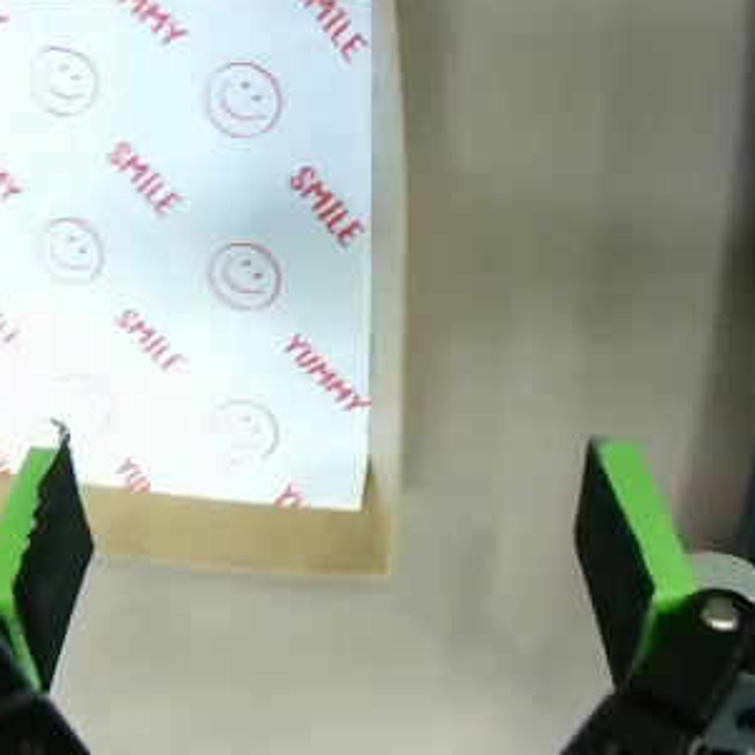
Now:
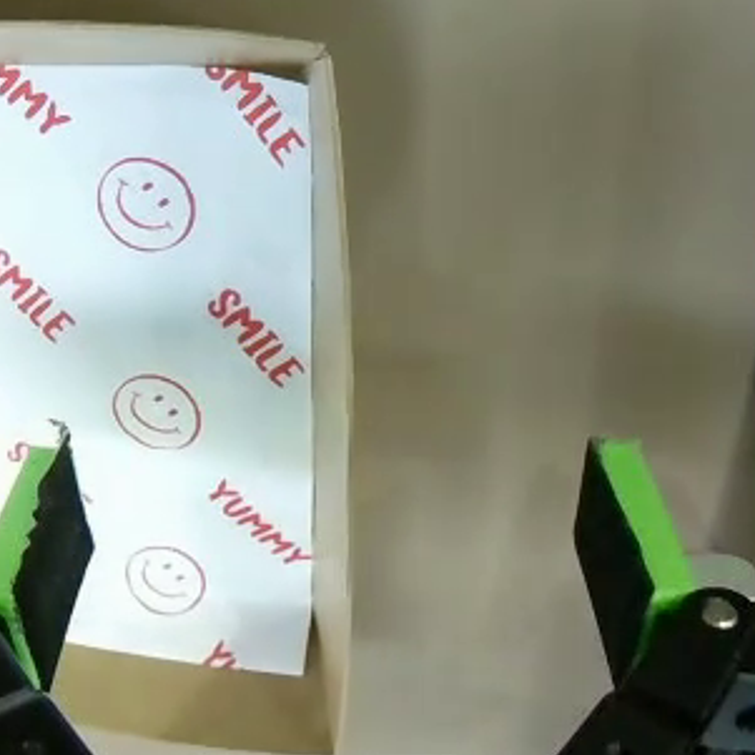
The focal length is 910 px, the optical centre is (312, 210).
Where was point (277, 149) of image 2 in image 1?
[346, 50]
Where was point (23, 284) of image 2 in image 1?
[141, 170]
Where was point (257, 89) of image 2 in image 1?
[331, 4]
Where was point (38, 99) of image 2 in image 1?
[163, 17]
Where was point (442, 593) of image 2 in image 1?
[476, 438]
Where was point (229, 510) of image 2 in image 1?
[301, 361]
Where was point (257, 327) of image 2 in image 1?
[328, 196]
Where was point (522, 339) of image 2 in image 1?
[535, 206]
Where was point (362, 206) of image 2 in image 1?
[410, 99]
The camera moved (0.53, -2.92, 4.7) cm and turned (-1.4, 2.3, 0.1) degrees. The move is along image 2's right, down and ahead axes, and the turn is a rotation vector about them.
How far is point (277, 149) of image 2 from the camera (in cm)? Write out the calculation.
In image 1: (346, 50)
Lens distortion: small
With the camera's turn undone = (346, 50) rotated by (1.4, -2.3, -0.1) degrees = (309, 27)
Shift in y = 27 - 149 = -122 px
Pixels from centre = 27 - 210 = -183 px
Depth = (focal length * move down - pixels from centre * move ahead) / shift = (910 * (-2.92) - (-183) * 4.7) / (-122) = (-2657.2 - (-860.1)) / (-122) = -1797.1 / (-122) = 14.7 cm
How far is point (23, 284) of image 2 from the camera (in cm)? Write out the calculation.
In image 1: (141, 170)
Lens distortion: too large to triangulate
Depth: about 16.6 cm
